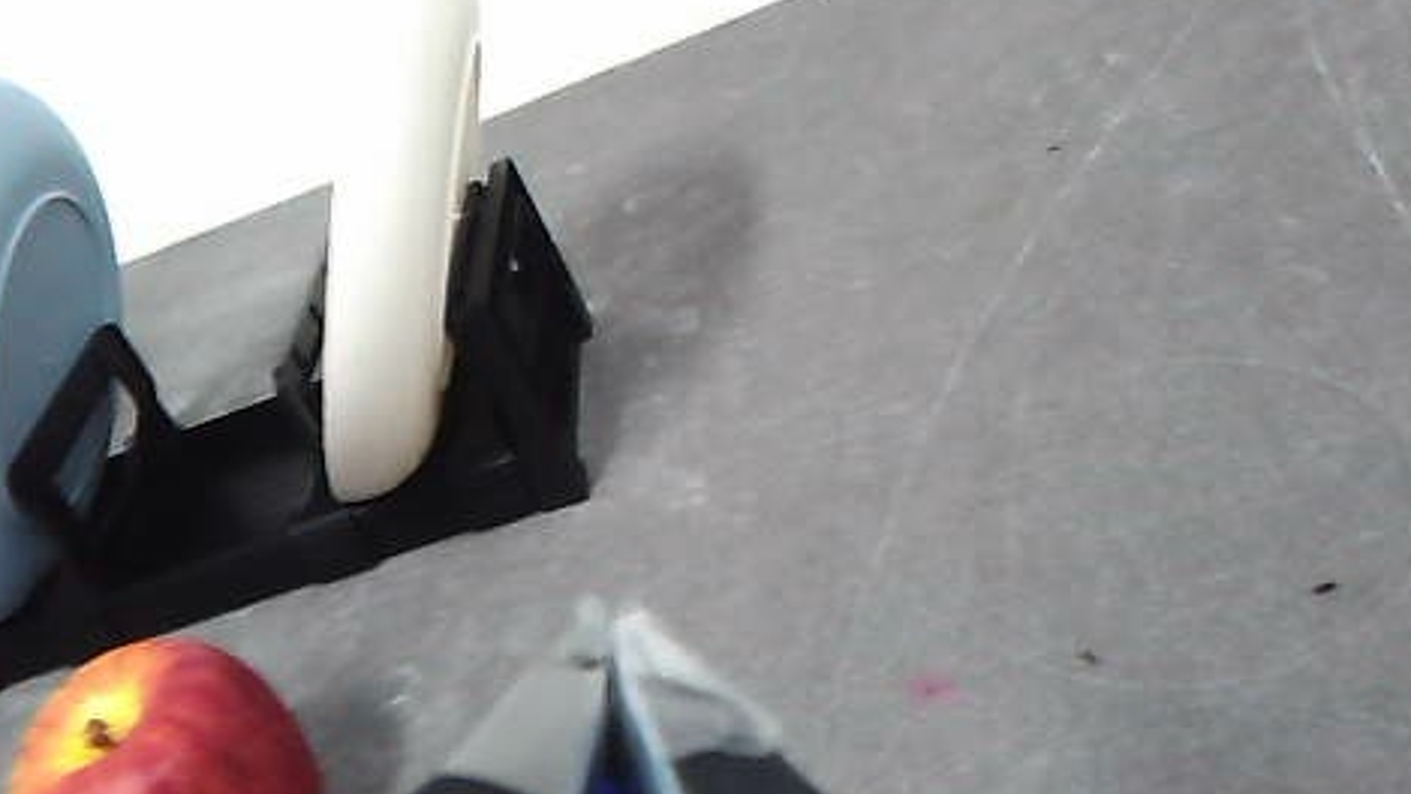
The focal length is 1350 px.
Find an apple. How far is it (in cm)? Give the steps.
Position in the image: (163, 774)
Opposite edges: (13, 772), (320, 772)
Size in the image = 320 − 13 = 307 px
True size ≈ 7.4 cm
Depth = focal length × true size ÷ size in the image = 1350 × 7.4 ÷ 307 = 32.5 cm
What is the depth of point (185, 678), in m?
0.338
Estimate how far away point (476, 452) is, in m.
0.450
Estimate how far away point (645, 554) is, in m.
0.412
